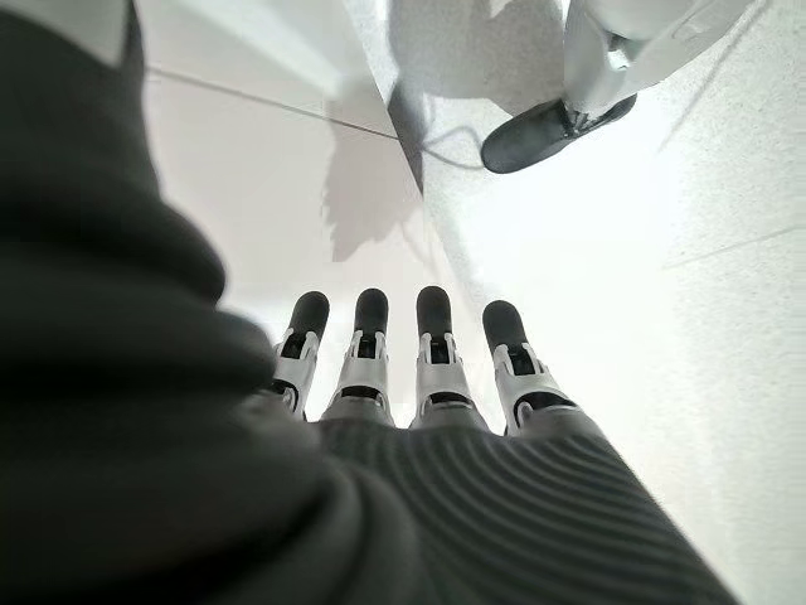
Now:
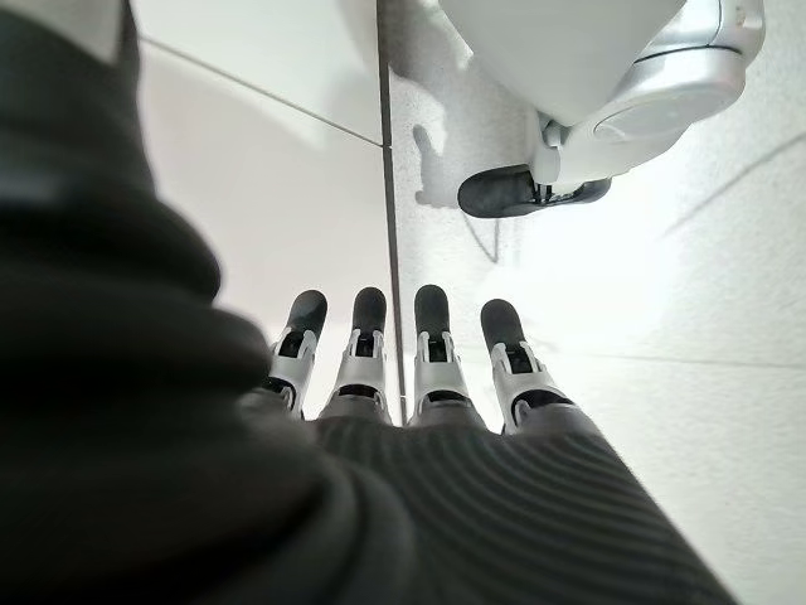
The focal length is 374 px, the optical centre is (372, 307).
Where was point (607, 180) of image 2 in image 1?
[636, 95]
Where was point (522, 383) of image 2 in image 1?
on the gripper
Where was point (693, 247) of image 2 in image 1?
[738, 125]
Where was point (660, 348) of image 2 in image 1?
[739, 234]
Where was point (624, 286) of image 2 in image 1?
[683, 187]
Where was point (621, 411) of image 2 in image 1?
[721, 309]
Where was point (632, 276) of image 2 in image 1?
[689, 174]
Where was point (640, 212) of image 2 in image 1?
[675, 109]
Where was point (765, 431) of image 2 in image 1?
out of view
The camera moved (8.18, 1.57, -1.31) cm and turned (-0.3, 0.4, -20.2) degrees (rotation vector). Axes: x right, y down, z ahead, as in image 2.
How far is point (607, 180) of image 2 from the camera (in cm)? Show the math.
Match in image 1: (636, 95)
Lens distortion: small
Without the rotation = (636, 95) rotated by (0.3, -0.4, 20.2) degrees = (690, 197)
Parallax in x = 690 - 607 = 83 px
Pixels from centre = 690 - 372 = 318 px
Depth = (focal length * move right - pixels from centre * move ahead) / parallax = (374 * 8.18 - 318 * (-1.31)) / 83 = (3059.32 - (-416.58)) / 83 = 3475.9 / 83 = 41.9 cm
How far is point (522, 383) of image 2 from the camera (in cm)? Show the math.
Match in image 1: it moves with the camera, so can't triangulate
Estimated depth ~ 9.5 cm
